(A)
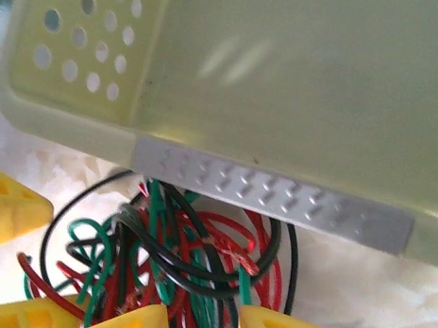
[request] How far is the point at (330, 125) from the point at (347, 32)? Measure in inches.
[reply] roughly 1.8 inches
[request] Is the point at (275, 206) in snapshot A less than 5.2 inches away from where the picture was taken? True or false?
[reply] true
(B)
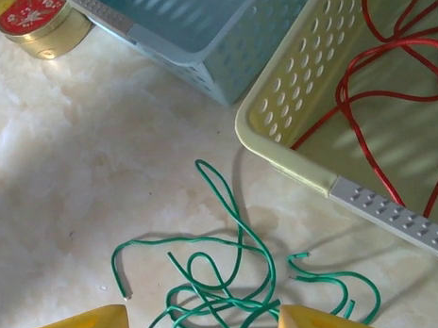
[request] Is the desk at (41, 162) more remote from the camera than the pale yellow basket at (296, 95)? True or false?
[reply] true
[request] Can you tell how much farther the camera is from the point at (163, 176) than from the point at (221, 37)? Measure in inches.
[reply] roughly 2.9 inches
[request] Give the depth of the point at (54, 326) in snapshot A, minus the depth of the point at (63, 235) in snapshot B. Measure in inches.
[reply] -6.8 inches
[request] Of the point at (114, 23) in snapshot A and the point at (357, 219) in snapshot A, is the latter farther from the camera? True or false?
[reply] false
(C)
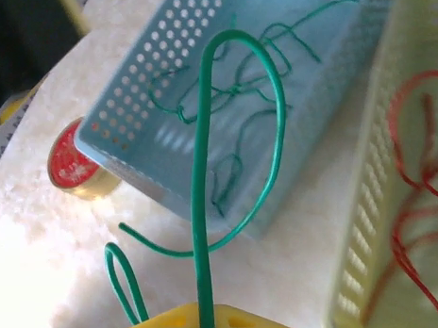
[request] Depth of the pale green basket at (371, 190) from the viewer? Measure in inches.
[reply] roughly 10.6 inches
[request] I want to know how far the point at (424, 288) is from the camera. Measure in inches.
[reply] roughly 10.4 inches
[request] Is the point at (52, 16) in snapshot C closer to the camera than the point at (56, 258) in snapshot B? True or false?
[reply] true
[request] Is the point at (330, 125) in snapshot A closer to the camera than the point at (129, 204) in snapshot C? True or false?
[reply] true
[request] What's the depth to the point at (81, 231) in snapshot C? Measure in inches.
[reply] roughly 17.1 inches
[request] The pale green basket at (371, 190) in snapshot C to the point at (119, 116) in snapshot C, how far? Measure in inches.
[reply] roughly 10.5 inches
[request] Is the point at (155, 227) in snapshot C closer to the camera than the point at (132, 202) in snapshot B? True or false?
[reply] false
